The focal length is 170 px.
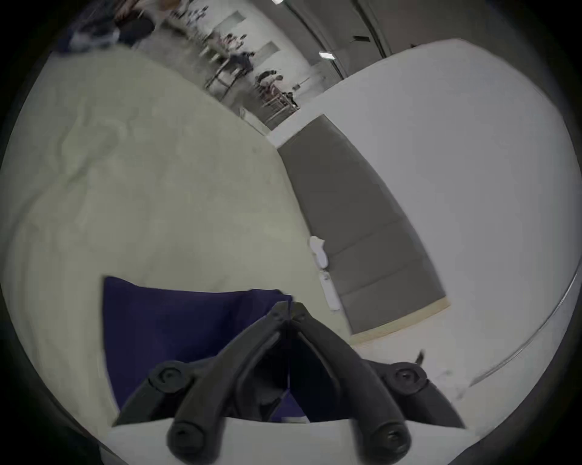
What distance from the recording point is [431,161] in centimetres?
54.4

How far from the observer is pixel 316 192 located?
0.77 m

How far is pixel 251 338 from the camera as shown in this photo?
2.73 inches

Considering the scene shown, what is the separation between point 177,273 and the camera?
223 millimetres

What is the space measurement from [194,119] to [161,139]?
0.22 m

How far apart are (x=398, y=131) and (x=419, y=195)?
0.39 meters

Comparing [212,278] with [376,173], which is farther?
[376,173]

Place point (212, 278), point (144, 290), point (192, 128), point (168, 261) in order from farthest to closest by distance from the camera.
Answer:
1. point (192, 128)
2. point (212, 278)
3. point (168, 261)
4. point (144, 290)

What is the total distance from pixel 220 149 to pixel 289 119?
1073 mm

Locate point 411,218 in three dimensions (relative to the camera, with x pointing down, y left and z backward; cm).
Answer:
(-5.7, -45.6, -55.3)

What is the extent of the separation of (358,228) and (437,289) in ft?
1.20

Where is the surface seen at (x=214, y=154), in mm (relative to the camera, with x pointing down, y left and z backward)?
(-236, 229, -451)

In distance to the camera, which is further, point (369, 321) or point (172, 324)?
point (369, 321)

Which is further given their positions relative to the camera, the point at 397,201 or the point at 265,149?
the point at 265,149

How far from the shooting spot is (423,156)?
572 millimetres

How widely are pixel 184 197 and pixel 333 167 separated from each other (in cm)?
64.7

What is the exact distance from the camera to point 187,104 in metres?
0.44

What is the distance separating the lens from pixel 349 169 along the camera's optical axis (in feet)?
2.29

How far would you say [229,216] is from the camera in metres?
0.39

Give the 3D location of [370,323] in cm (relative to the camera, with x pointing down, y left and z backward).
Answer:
(31.9, -28.1, -51.7)

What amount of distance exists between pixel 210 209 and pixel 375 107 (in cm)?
108.9

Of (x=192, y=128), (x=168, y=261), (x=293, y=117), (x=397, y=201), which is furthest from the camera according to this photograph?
(x=293, y=117)

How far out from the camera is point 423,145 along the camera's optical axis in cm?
57.8
